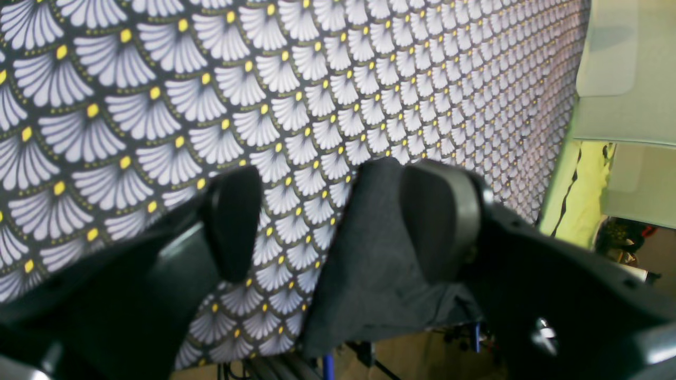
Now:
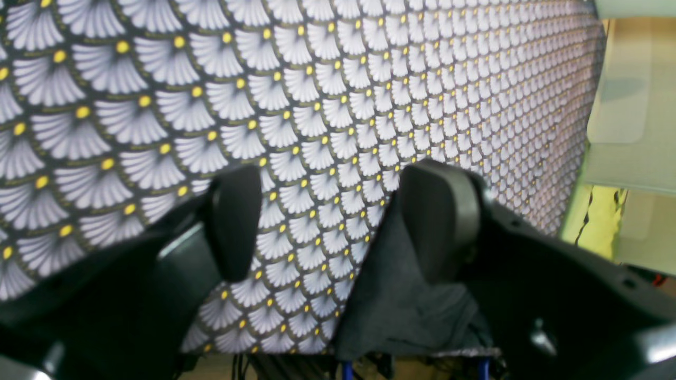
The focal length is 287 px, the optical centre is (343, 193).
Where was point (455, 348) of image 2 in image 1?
[441, 323]
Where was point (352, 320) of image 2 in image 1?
[319, 313]
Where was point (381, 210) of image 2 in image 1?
[346, 188]
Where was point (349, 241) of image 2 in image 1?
[311, 227]
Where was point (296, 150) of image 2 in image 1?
[224, 123]
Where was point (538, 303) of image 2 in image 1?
on the gripper
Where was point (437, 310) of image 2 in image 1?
[418, 290]
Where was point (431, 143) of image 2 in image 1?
[402, 106]
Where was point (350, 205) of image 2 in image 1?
[307, 185]
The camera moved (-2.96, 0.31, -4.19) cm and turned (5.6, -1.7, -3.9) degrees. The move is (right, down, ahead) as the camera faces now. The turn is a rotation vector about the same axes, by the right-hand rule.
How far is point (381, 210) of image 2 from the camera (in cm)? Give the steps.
Match in image 1: (346, 188)
Lens distortion: small
Without the rotation = (346, 188) rotated by (-5.6, 1.7, 3.9) degrees = (354, 217)
Parallax in x = 354 − 381 = -27 px
Pixels from centre = 354 − 343 = 11 px
Depth = (focal length × move right − pixels from centre × move ahead) ÷ parallax = (287 × (-2.96) − 11 × (-4.19)) ÷ (-27) = (-849.52 − (-46.09)) ÷ (-27) = -803.43 ÷ (-27) = 29.8 cm
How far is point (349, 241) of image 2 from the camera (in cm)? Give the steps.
Match in image 1: (311, 227)
Lens distortion: small
Without the rotation = (311, 227) rotated by (-5.6, 1.7, 3.9) degrees = (316, 254)
Parallax in x = 316 − 349 = -33 px
Pixels from centre = 316 − 343 = -27 px
Depth = (focal length × move right − pixels from centre × move ahead) ÷ parallax = (287 × (-2.96) − (-27) × (-4.19)) ÷ (-33) = (-849.52 − 113.13) ÷ (-33) = -962.65 ÷ (-33) = 29.2 cm
